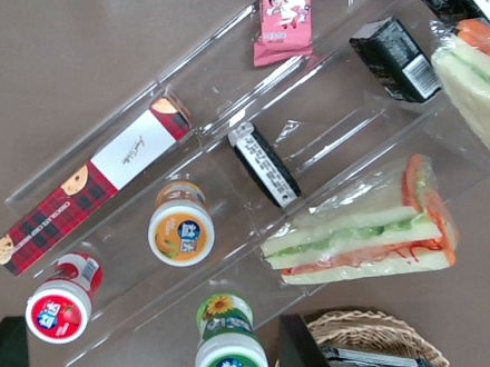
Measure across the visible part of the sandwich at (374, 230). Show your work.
Actual size ~ 13.8 cm
Edges: (276, 268), (443, 205)
Apparent size = sqrt((443 - 276)**2 + (268 - 205)**2) = 178 px
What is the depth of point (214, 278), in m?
0.389
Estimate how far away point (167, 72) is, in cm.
49.1
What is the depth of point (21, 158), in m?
0.518
